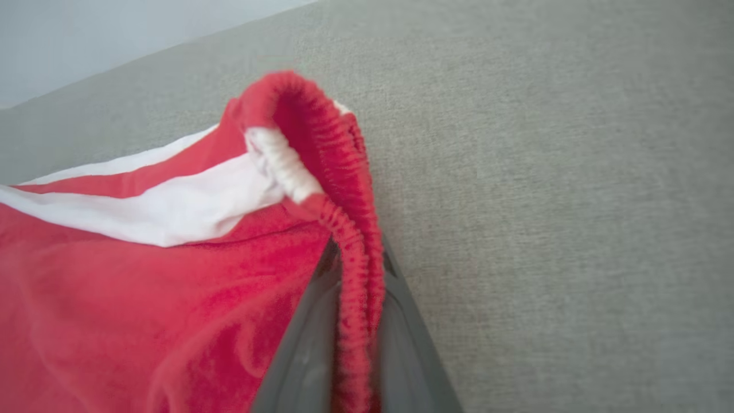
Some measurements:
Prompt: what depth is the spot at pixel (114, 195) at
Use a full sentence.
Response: Seen from the camera, the spot at pixel (114, 195) lies at a depth of 16.5 centimeters.

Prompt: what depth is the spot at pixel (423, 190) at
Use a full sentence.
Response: Seen from the camera, the spot at pixel (423, 190) lies at a depth of 13.5 centimeters.

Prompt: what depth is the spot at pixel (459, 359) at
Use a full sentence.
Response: Seen from the camera, the spot at pixel (459, 359) lies at a depth of 10.6 centimeters.

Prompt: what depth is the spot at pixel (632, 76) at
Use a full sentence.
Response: Seen from the camera, the spot at pixel (632, 76) lies at a depth of 13.9 centimeters.

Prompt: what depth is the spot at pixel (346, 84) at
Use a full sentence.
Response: Seen from the camera, the spot at pixel (346, 84) lies at a depth of 18.0 centimeters.

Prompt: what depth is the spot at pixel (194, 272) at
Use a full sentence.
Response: Seen from the camera, the spot at pixel (194, 272) lies at a depth of 14.2 centimeters.

